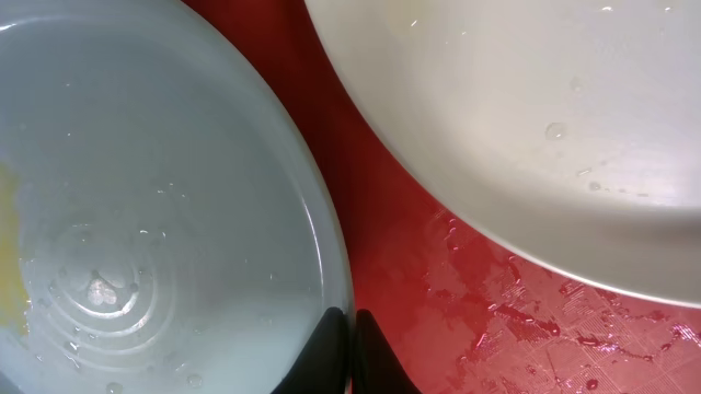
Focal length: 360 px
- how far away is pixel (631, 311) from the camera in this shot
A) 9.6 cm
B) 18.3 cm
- A)
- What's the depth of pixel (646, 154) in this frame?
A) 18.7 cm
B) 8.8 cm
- B)
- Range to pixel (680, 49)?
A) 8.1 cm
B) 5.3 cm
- A)
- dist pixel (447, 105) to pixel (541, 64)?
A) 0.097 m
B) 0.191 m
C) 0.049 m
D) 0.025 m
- D)
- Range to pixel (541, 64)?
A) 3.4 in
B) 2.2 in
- A)
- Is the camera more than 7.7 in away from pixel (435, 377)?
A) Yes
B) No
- B)
